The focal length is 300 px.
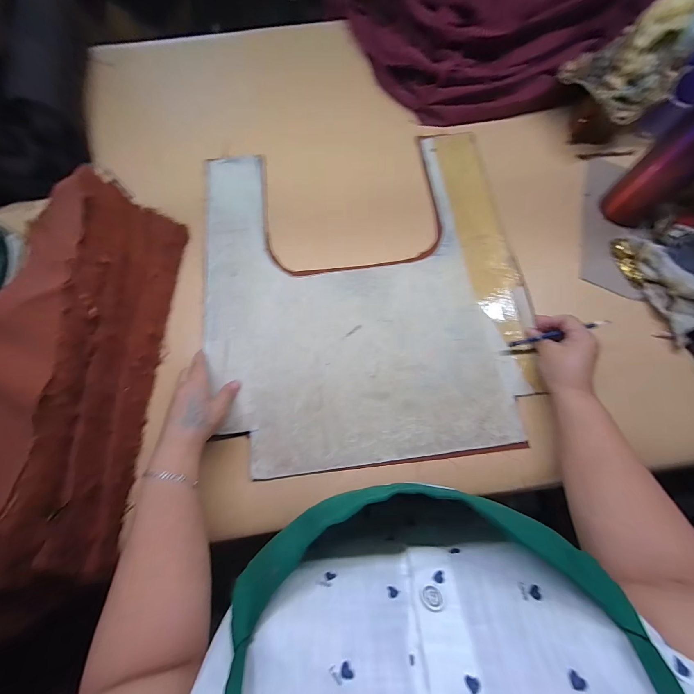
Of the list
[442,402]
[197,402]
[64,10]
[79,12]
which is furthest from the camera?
[79,12]

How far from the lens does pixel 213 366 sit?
1.328 ft

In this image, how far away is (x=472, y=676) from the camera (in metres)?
0.147

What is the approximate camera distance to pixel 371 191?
0.525 meters

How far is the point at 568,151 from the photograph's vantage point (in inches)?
20.92

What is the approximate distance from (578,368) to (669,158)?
0.307m

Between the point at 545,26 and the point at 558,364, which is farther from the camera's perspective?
the point at 545,26

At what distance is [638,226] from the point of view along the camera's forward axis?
487 millimetres

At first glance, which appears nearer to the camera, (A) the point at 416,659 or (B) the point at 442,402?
(A) the point at 416,659

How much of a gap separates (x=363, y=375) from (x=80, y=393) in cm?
33.0

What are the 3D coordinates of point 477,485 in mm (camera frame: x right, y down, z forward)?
(158, 167, 366)

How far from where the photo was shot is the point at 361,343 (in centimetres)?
42.3

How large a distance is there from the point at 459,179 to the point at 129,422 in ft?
2.007

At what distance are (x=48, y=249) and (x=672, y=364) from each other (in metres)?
0.821

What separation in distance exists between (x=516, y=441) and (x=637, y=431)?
8.60 inches

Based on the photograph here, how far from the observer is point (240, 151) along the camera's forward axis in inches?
20.83

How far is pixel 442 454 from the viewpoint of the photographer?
377 mm

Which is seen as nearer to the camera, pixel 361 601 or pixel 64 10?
pixel 361 601

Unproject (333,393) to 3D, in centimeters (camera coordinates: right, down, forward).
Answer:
(-1.8, 6.2, 40.2)

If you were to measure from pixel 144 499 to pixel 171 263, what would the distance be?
329 millimetres

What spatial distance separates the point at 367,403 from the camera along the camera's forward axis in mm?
398

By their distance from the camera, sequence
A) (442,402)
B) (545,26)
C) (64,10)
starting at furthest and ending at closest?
(64,10) → (545,26) → (442,402)

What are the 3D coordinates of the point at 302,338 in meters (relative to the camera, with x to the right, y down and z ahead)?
(-0.062, -0.012, 0.424)
